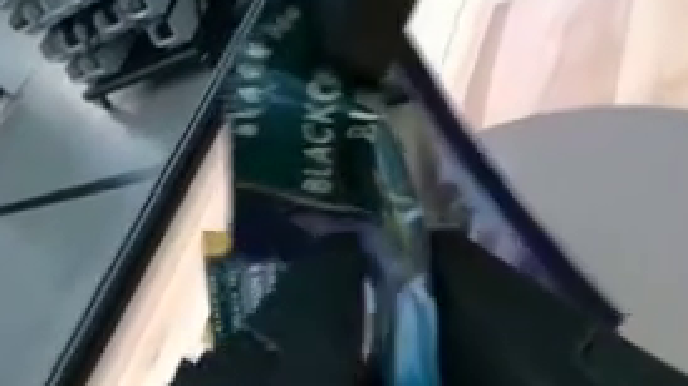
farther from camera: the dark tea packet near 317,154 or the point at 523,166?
the point at 523,166

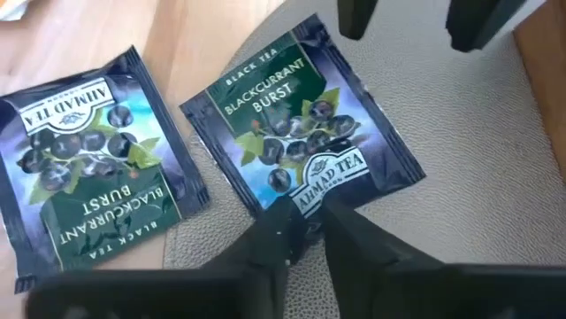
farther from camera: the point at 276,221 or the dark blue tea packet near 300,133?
the dark blue tea packet near 300,133

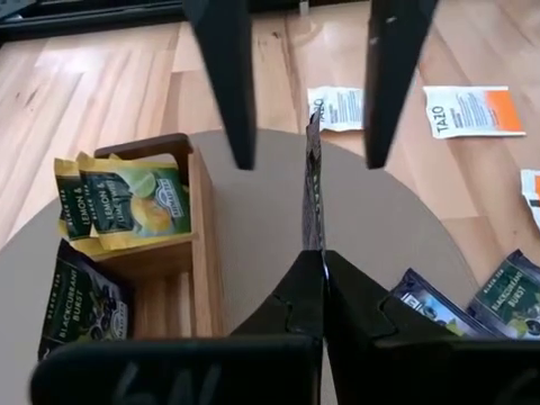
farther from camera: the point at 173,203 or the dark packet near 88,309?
the point at 173,203

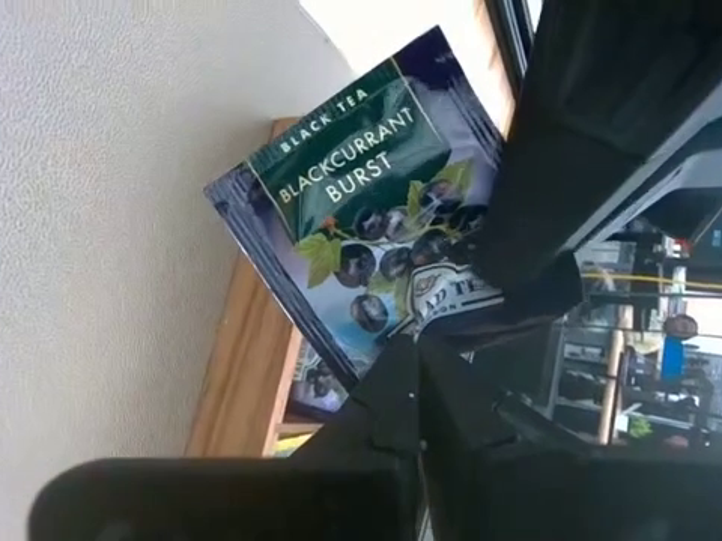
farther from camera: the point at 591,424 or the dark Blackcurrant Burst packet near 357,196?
the point at 591,424

